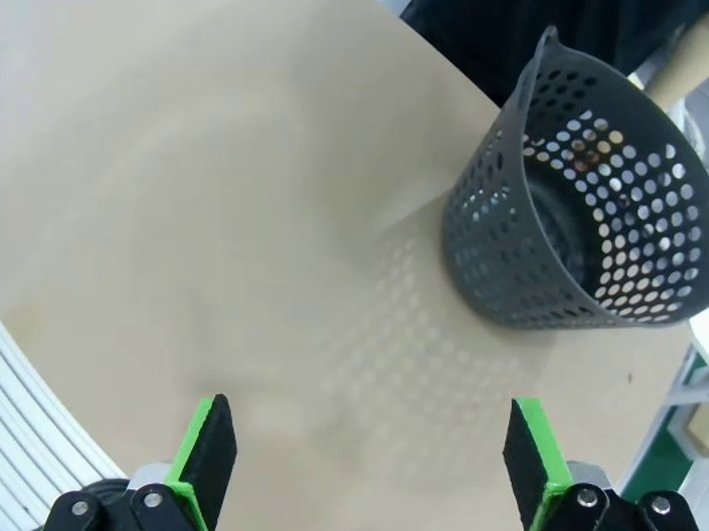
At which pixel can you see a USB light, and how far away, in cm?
Can't see any USB light
What's the camera's distance to the spot at x=55, y=110, in cm?
45.2
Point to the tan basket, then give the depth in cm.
No tan basket visible
what depth is the spot at x=345, y=170 at
(Unit: cm)
51.1
Find the basket. Give the pixel, then the depth in cm.
x=595, y=215, 52.7 cm
